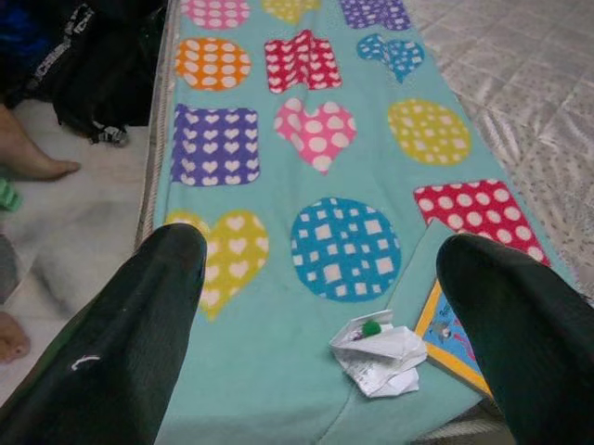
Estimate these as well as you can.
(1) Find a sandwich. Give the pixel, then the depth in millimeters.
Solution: not found
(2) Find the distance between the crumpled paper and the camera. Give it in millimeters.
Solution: 343 mm
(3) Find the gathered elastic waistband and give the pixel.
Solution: can't see any gathered elastic waistband
